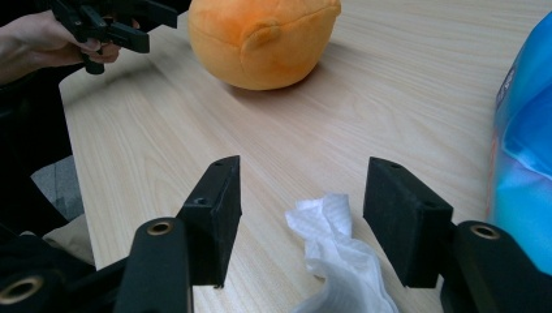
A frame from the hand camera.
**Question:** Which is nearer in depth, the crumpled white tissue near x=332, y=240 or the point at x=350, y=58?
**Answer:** The crumpled white tissue near x=332, y=240 is nearer.

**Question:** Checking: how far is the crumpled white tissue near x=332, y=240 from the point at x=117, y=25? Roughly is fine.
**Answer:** That's roughly 329 mm.

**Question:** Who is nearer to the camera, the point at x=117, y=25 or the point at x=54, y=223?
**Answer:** That would be the point at x=117, y=25.

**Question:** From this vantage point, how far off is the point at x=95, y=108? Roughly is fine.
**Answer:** That's 383 mm.

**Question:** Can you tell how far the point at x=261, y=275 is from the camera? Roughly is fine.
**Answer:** It's 171 mm away.

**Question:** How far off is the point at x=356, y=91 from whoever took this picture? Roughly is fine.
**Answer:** 260 mm from the camera.

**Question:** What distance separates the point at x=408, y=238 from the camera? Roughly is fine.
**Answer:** Maybe 74 mm.

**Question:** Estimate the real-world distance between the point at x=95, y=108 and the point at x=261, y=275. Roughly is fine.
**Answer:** About 346 mm apart.

